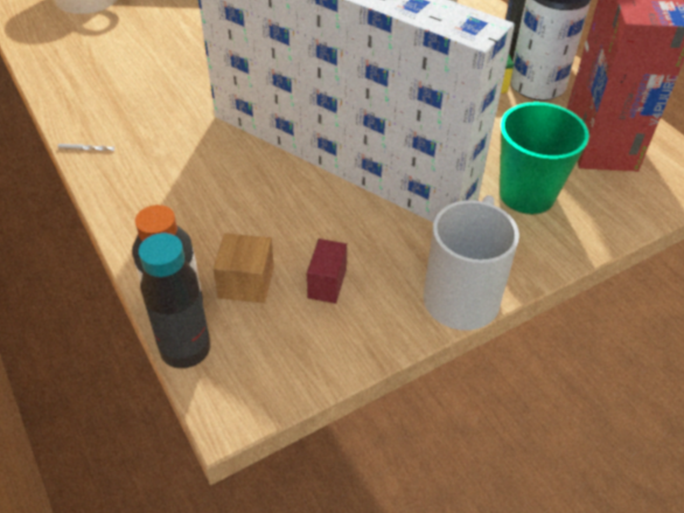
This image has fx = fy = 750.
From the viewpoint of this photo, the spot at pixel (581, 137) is 27 inches away.
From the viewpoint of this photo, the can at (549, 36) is 31 inches away.
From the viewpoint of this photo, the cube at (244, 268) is 25 inches away.
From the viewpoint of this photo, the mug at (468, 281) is 23 inches away.
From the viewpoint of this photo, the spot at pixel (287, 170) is 30 inches away.
